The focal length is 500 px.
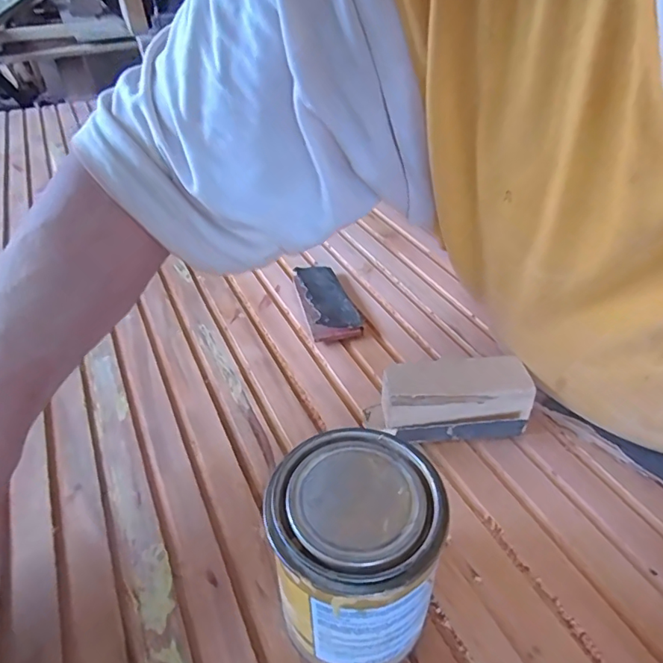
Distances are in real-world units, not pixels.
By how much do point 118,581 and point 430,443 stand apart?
0.230 metres

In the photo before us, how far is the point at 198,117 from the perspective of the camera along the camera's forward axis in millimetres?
279

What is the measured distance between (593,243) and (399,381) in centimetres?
17.2

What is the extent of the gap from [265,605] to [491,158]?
0.911ft

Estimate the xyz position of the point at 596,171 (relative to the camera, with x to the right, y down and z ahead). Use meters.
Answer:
(0.110, -0.067, 0.209)

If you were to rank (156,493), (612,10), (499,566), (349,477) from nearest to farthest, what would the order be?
(612,10) → (349,477) → (499,566) → (156,493)

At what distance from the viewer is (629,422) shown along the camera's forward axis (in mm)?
336

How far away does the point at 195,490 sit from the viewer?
358mm

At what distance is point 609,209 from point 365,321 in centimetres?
29.6

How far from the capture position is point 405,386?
367 millimetres

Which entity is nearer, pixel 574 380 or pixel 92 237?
pixel 92 237

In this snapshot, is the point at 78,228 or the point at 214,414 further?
the point at 214,414

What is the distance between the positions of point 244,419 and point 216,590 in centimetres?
13.4

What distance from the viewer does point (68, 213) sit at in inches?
11.78

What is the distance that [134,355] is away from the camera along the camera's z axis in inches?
18.45

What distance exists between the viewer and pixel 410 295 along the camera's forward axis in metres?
0.539

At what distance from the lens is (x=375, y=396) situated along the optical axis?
1.386ft

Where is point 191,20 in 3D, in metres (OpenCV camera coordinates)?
(-0.071, -0.158, 0.256)

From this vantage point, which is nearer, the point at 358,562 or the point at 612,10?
the point at 612,10

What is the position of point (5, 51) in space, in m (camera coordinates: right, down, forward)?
(-1.474, -1.268, 2.274)

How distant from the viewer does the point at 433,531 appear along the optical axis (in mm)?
218

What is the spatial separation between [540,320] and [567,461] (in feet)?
0.423

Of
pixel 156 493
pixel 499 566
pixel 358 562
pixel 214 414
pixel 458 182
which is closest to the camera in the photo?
pixel 358 562
